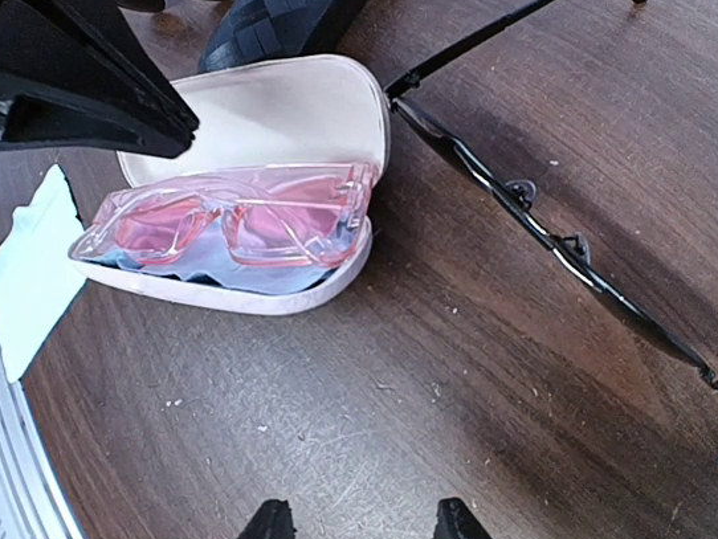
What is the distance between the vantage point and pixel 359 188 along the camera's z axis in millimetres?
165

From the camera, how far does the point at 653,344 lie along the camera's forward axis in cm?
13.2

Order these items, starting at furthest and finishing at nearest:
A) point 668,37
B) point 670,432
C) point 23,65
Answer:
point 668,37 > point 670,432 > point 23,65

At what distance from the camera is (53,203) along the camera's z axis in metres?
0.292

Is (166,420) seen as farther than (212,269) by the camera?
Yes

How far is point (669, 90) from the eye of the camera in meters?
0.151

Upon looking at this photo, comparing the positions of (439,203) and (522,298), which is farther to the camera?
(439,203)

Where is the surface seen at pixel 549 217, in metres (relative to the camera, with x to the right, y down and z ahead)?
(0.072, -0.020, 0.159)

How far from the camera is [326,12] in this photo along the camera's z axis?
0.197 m

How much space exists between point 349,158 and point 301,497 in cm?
13.8

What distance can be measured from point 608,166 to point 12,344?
1.301ft

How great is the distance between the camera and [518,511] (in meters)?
0.135

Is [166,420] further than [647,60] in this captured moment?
Yes

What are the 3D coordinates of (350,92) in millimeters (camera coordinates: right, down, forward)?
(-3, -66, 159)

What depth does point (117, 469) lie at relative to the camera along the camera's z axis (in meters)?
0.205

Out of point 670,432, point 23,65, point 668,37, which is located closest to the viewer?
point 23,65

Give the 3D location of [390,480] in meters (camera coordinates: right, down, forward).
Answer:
(0.012, 0.079, 0.156)

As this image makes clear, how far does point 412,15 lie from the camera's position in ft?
0.685

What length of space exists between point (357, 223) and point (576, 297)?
0.084m

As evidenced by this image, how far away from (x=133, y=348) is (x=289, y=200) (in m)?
0.126

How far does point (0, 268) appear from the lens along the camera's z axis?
0.308 m

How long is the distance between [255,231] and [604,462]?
15.6cm

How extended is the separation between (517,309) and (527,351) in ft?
0.052
